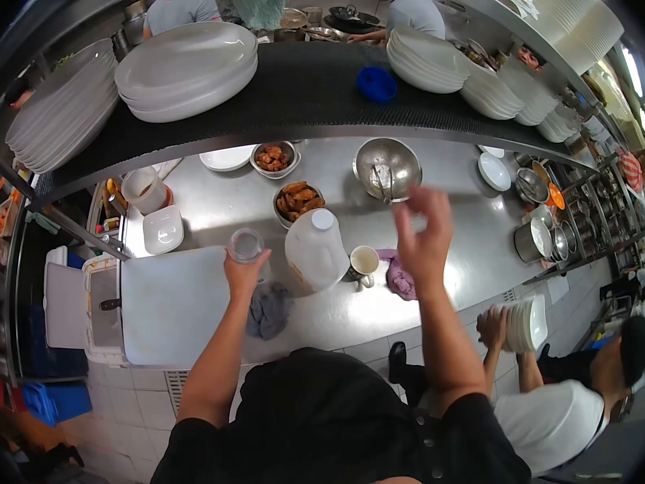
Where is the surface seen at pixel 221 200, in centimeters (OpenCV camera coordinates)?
(-34.4, -14.3, 79.1)

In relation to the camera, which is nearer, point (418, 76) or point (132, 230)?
point (418, 76)

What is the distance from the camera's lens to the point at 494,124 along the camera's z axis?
0.417 m

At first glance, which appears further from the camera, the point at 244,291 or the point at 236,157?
the point at 236,157

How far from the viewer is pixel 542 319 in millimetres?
529

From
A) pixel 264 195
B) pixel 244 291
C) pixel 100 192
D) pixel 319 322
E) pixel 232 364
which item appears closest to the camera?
pixel 232 364

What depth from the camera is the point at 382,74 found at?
1.113 feet

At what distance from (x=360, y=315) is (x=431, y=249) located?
1.577 ft

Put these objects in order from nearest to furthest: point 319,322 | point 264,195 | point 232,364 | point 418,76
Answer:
point 418,76 < point 232,364 < point 319,322 < point 264,195

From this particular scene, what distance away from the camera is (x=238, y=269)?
51.4cm

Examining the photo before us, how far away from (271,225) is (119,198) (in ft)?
1.956

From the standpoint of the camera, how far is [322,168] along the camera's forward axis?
0.969m

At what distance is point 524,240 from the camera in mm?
872

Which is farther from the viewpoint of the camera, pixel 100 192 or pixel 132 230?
pixel 100 192

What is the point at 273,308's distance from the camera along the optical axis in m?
0.668

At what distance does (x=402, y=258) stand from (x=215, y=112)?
325 millimetres

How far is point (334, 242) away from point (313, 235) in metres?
0.050

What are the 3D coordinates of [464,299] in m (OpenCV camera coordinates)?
(0.535, 0.213, 0.804)

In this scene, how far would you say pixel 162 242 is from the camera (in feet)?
2.223

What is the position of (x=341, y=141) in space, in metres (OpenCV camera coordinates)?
(0.083, -0.446, 1.036)

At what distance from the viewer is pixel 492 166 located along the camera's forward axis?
3.384 feet

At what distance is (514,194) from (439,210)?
4.143 ft

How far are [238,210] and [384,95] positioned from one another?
0.606m
